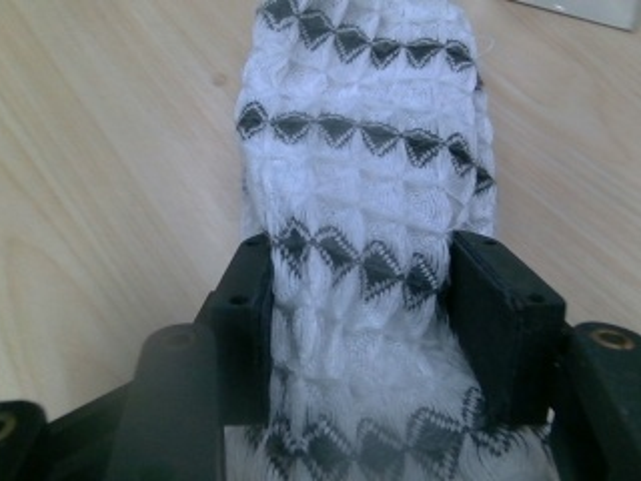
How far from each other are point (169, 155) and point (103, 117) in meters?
0.029

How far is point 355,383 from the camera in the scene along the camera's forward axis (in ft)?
0.260

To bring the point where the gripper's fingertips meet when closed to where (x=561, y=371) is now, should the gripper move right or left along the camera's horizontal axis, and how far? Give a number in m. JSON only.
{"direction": "right", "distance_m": 0.028}

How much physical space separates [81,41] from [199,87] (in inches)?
2.08

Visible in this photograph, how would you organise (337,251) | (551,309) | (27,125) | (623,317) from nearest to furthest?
1. (551,309)
2. (337,251)
3. (623,317)
4. (27,125)

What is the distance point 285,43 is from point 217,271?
6.5 centimetres

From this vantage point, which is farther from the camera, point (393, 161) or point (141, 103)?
point (141, 103)

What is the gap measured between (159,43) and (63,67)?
0.035 meters

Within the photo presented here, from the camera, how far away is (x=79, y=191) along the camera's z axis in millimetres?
133

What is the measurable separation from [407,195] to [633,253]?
78 millimetres

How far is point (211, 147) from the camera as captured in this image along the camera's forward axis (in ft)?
0.458

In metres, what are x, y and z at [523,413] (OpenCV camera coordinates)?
(0.034, 0.029, 0.072)

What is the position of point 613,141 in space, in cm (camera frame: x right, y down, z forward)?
(9.6, -3.3, 14.0)

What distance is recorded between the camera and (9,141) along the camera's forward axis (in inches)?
5.58

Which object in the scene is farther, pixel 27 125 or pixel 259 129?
pixel 27 125

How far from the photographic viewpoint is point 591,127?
14.3 centimetres

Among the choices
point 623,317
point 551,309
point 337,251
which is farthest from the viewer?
point 623,317

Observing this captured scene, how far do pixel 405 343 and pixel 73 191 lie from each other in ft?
0.359

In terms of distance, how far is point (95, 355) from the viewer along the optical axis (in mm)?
111

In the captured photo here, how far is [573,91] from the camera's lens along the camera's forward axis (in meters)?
0.150

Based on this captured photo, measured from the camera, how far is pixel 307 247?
9.0cm

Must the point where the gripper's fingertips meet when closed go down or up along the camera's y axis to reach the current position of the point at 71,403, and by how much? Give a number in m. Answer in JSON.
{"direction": "down", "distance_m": 0.033}

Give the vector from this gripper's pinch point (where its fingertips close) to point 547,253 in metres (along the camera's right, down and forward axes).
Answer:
(0.054, -0.003, 0.010)

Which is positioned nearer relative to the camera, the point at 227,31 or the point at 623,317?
the point at 623,317

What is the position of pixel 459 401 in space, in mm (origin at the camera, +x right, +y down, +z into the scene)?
(25, 29, 78)

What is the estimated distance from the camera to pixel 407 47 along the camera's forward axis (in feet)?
0.393

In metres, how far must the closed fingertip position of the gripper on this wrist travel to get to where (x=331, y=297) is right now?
0.027
